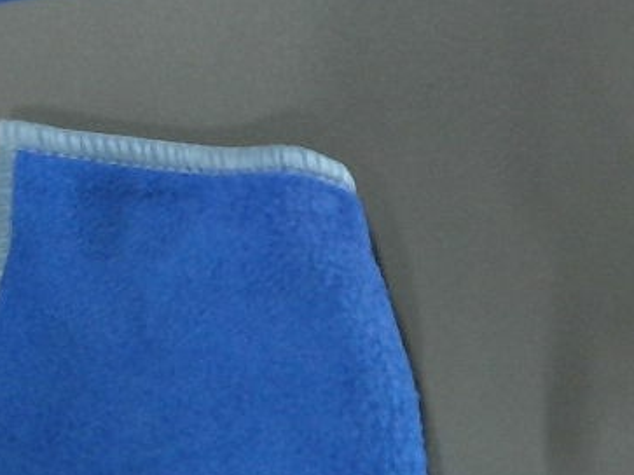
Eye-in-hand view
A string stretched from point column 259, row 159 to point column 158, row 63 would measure four centimetres.
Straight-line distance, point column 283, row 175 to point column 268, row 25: four centimetres.
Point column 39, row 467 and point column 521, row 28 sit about fourteen centimetres from each other.
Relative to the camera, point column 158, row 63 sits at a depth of eighteen centimetres.
